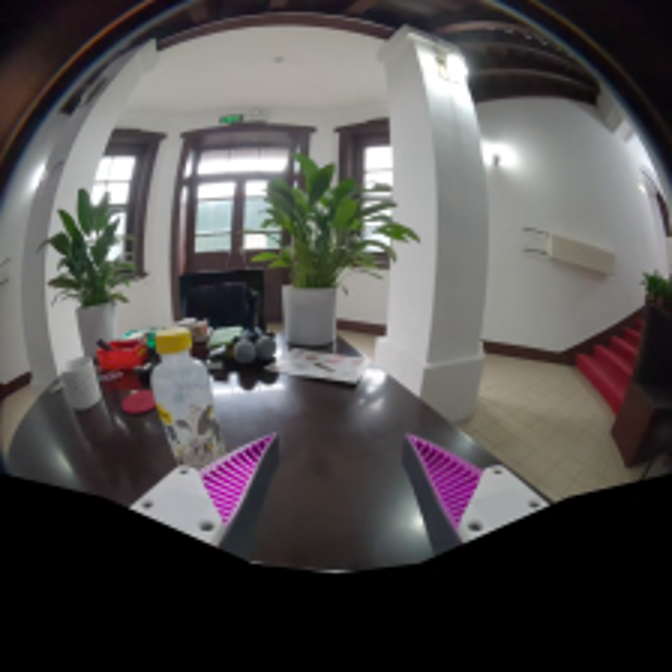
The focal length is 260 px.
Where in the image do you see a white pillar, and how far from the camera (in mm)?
(445, 211), 1100 mm

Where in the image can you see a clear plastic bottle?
[187, 403]

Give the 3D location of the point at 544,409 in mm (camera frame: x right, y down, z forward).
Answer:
(1458, 523, 1339)

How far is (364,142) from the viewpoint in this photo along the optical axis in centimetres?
292.3

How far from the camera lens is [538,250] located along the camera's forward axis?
2.042 metres

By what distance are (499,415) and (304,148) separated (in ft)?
12.163

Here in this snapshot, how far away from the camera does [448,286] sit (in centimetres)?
121.1

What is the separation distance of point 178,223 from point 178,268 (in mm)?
607

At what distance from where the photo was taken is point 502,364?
2223 millimetres

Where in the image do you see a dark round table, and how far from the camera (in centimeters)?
(346,451), 31.0 centimeters

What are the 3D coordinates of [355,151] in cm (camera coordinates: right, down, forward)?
(25.7, -252.9, 296.3)

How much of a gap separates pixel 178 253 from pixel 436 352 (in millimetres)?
3222

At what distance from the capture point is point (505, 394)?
64.38 inches

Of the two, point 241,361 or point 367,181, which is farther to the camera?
point 367,181

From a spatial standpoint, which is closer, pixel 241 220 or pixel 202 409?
pixel 202 409

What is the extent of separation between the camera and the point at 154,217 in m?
2.567

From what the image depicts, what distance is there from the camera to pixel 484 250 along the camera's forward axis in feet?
4.009

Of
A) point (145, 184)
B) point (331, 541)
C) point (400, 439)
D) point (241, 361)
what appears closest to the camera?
point (331, 541)

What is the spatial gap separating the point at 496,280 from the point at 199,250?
3813 millimetres

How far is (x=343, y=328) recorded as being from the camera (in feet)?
12.036

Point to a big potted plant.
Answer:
(316, 241)
